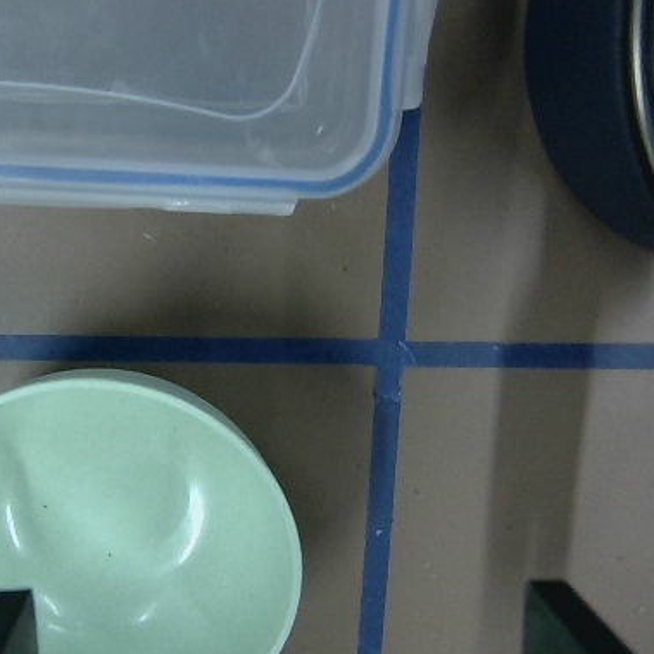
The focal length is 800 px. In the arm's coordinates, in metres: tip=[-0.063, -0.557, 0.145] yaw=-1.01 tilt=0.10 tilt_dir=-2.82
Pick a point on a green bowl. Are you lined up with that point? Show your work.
Green bowl: at (102, 492)
Where the gripper would land: (256, 385)
Gap right in the image: about -0.061 m
Gap up in the image: about -0.042 m
Image right, in the arm's axes = (cos(yaw), sin(yaw)) = (cos(-1.01), sin(-1.01)) = (0.532, -0.847)
Image up, in the arm's axes = (-sin(yaw), cos(yaw)) = (0.847, 0.532)
Move = gap right * image right + gap up * image up = -0.061 * (0.532, -0.847) + (-0.042) * (0.847, 0.532) = (-0.068, 0.029) m
Target = tip + move = (-0.063, -0.557) + (-0.068, 0.029) = (-0.131, -0.528) m
Distance to move = sqrt((-0.068)^2 + 0.029^2) = 0.074 m
Lined up (within 0.02 m)? 0.074 >= 0.02, so no
